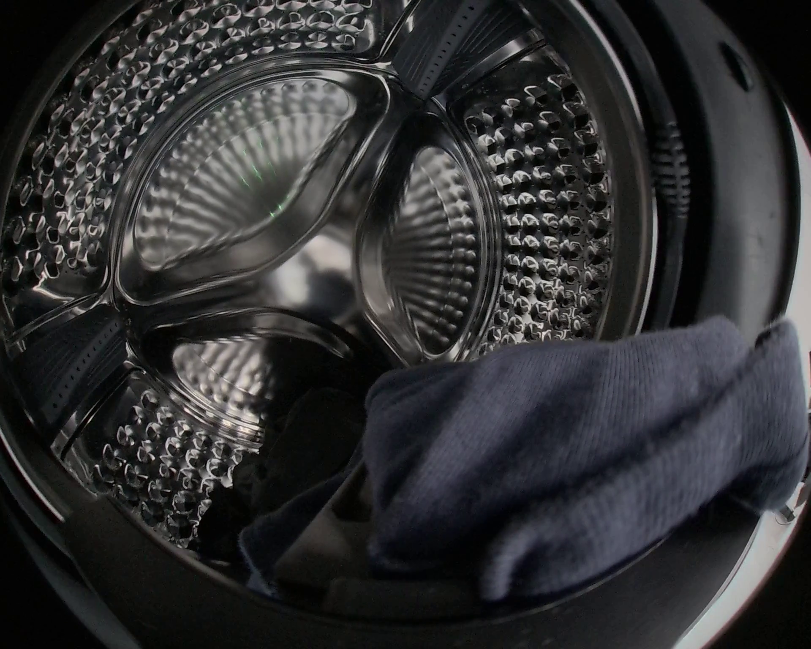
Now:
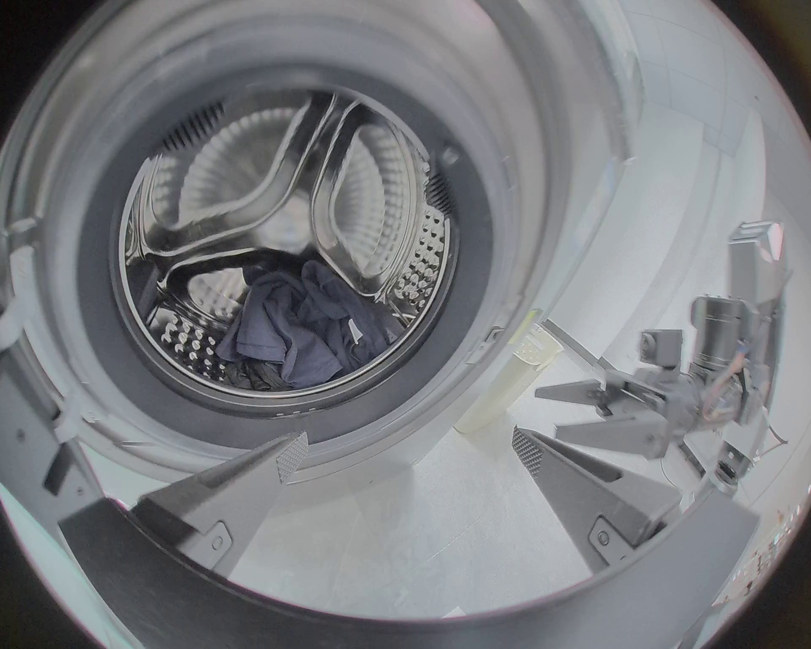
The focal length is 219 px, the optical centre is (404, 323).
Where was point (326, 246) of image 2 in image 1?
[377, 310]
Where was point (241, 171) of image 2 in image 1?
[253, 187]
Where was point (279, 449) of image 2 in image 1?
moved
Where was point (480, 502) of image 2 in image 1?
out of view
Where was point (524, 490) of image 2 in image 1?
out of view
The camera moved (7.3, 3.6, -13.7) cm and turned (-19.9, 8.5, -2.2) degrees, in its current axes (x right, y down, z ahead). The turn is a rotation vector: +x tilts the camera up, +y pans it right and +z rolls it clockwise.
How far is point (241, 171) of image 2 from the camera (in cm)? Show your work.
Match in image 1: (253, 187)
Lens distortion: too large to triangulate
Depth ≈ 22.0 cm
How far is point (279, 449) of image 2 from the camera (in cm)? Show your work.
Match in image 1: it moved, so can't triangulate
Depth ≈ 7.6 cm
